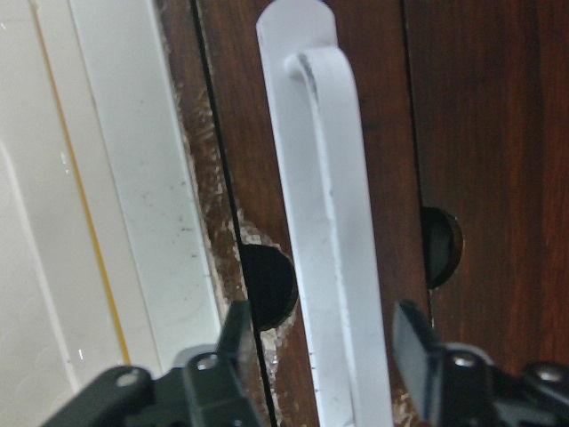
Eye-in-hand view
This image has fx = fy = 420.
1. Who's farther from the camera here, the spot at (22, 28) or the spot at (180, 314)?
spot at (180, 314)
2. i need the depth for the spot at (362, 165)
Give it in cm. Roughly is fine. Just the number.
13
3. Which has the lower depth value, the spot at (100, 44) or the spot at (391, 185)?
spot at (100, 44)
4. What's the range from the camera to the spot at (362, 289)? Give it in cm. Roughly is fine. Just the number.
14
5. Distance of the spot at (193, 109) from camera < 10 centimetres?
No
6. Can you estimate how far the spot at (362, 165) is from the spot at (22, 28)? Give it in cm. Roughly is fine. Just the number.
13
